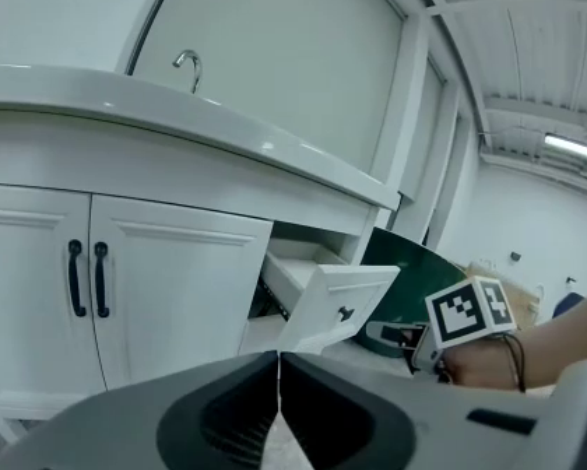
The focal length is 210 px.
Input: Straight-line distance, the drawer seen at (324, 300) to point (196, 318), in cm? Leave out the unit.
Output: 24.2
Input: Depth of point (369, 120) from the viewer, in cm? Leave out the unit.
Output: 145.7
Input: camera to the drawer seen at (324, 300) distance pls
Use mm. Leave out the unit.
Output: 344
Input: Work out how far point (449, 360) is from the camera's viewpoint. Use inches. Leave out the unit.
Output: 7.8
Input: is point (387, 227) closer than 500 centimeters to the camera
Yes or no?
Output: yes
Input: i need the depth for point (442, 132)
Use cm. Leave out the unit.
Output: 209.0
